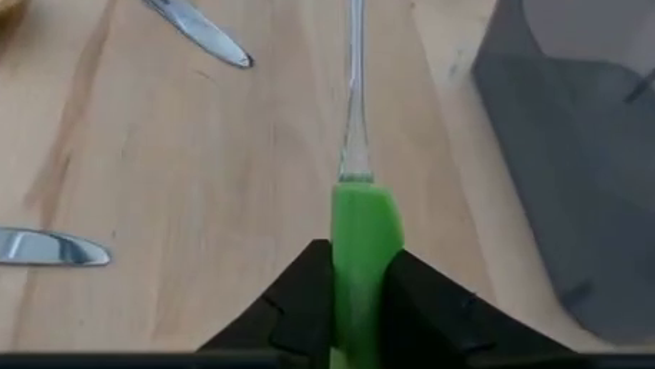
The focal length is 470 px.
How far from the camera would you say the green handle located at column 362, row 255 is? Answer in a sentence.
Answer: The camera sees the green handle located at column 362, row 255 at a depth of 8.9 cm.
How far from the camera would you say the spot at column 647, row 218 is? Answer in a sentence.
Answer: The camera sees the spot at column 647, row 218 at a depth of 15.9 cm.
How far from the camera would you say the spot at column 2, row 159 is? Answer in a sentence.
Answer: The camera sees the spot at column 2, row 159 at a depth of 19.7 cm.
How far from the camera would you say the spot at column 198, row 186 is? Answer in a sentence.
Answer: The camera sees the spot at column 198, row 186 at a depth of 20.8 cm.
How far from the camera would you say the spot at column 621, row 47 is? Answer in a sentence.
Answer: The camera sees the spot at column 621, row 47 at a depth of 30.0 cm.
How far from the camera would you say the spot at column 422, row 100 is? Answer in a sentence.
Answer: The camera sees the spot at column 422, row 100 at a depth of 26.5 cm.
